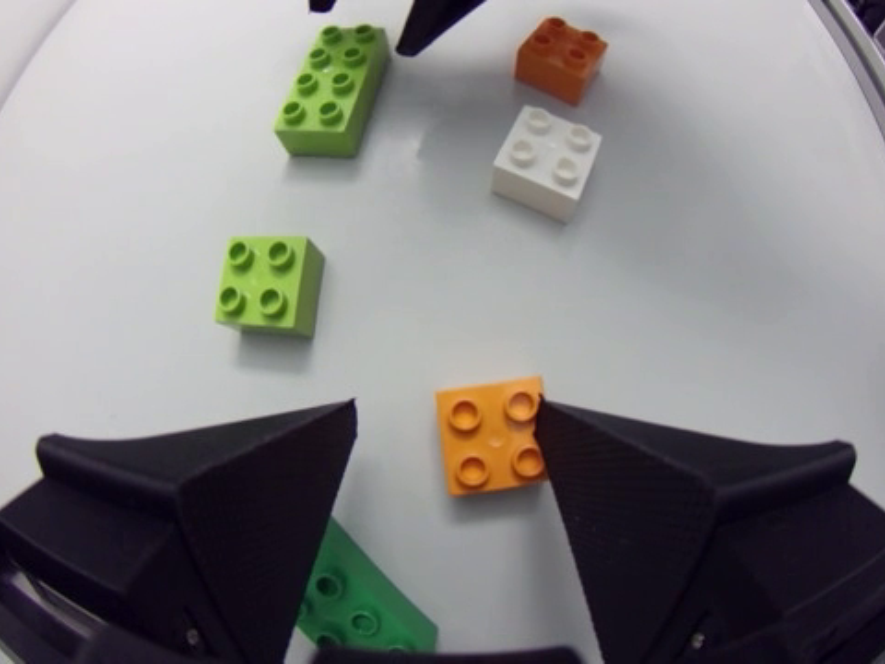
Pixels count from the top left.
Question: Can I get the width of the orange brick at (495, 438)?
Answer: 0.027 m

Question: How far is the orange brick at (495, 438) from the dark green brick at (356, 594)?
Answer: 0.066 m

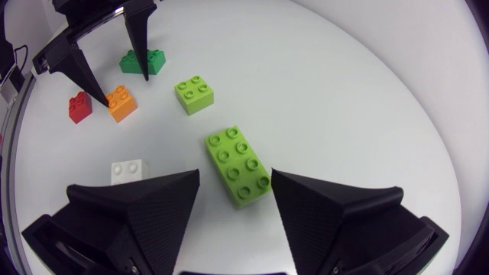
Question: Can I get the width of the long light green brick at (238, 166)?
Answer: 0.032 m

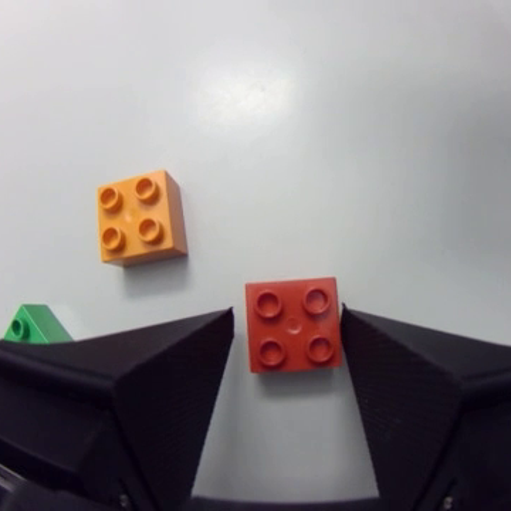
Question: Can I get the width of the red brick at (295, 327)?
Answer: 0.035 m

